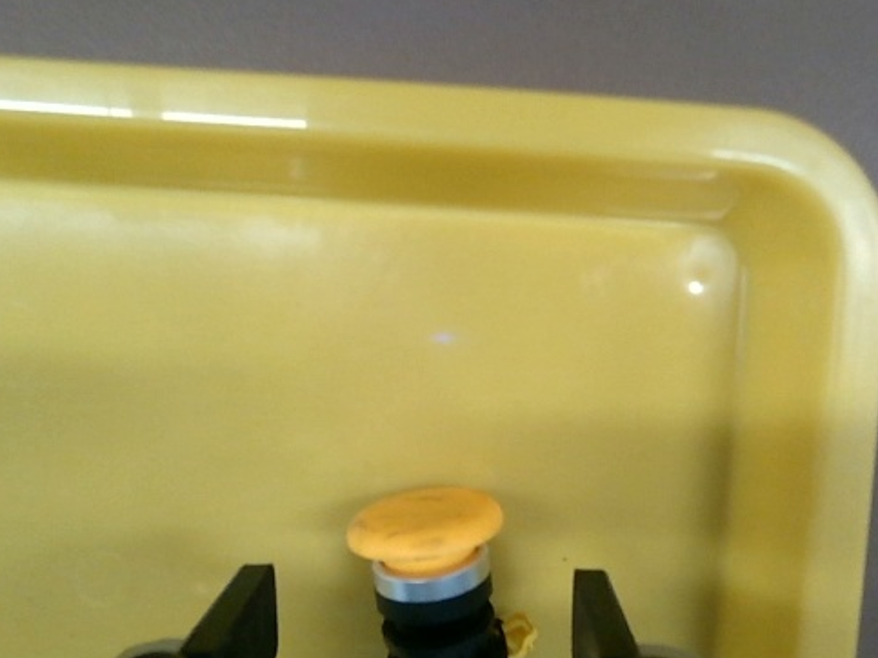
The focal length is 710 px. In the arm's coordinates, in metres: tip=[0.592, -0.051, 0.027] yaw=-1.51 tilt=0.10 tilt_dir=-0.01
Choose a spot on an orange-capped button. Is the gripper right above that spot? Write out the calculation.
Orange-capped button: pixel (431, 608)
Going straight down, the gripper lands at: (429, 599)
Error right in the image ~ 0.001 m
Error up in the image ~ -0.002 m
Image right, in the arm's axes = (cos(yaw), sin(yaw)) = (cos(-1.51), sin(-1.51)) = (0.061, -0.998)
Image up, in the arm's axes = (-sin(yaw), cos(yaw)) = (0.998, 0.061)
Move = error right * image right + error up * image up = 0.001 * (0.061, -0.998) + (-0.002) * (0.998, 0.061) = (-0.002, -0.001) m
Goal = tip + move = (0.592, -0.051) + (-0.002, -0.001) = (0.590, -0.052) m
Length of the move = sqrt((-0.002)**2 + (-0.001)**2) = 0.002 m
Lined up (within 0.02 m)? 0.002 < 0.02, so yes
